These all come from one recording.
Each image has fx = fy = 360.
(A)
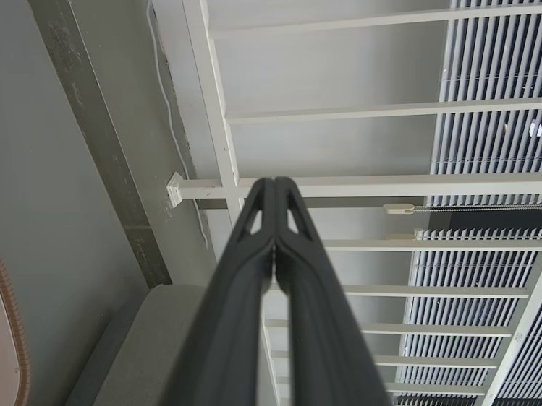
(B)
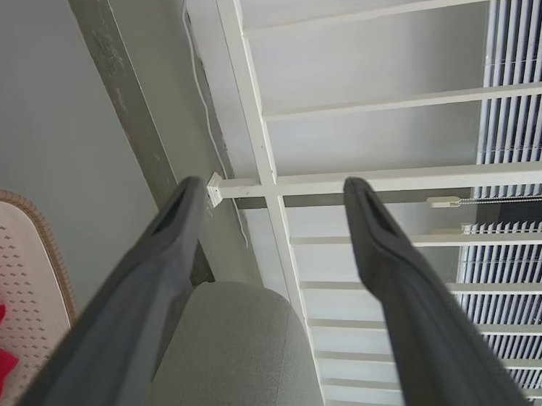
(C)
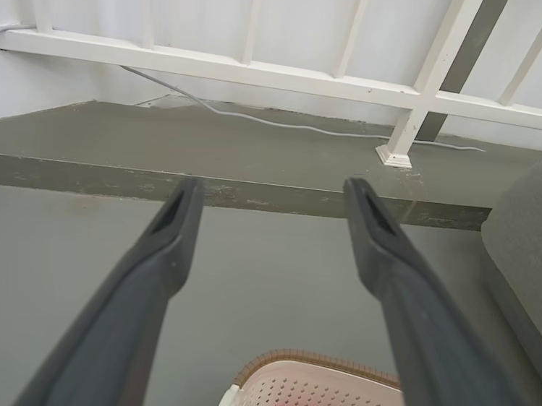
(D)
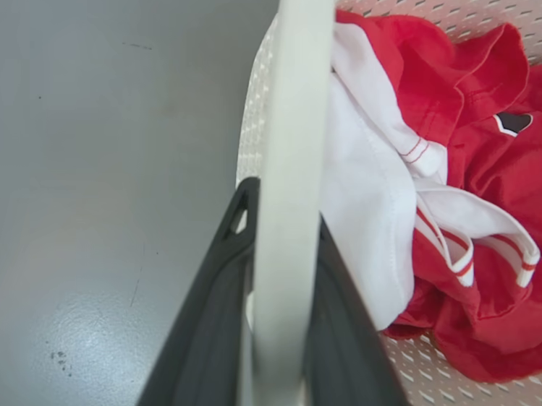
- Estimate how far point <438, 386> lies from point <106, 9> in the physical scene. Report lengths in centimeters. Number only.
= 26.8
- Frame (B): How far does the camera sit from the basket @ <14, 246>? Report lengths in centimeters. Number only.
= 37.7
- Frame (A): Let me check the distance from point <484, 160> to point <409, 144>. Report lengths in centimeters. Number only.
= 22.6
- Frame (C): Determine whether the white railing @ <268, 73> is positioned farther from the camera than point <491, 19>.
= No.
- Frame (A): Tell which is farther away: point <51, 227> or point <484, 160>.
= point <484, 160>
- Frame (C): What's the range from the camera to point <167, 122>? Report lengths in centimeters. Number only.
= 79.0
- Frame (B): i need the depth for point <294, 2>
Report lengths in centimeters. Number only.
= 83.7
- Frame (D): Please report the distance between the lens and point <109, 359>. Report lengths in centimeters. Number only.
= 21.8
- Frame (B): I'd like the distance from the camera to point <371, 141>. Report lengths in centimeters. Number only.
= 105.1
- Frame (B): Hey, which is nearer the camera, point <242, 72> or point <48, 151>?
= point <48, 151>
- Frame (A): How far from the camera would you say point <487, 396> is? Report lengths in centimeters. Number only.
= 125.5
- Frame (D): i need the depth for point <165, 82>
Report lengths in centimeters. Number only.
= 19.8
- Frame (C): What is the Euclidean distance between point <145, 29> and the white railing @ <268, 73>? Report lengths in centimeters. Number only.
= 24.2
